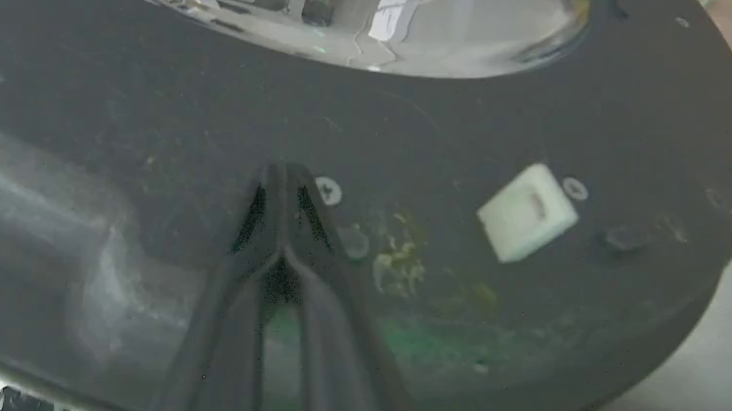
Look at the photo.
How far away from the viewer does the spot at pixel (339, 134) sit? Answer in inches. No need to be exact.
5 inches.
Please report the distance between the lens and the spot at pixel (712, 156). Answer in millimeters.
189 millimeters.
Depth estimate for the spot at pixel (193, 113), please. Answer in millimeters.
116 millimeters.
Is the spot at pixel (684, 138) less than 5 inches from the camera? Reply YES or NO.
NO.
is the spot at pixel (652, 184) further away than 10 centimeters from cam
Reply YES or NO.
YES.
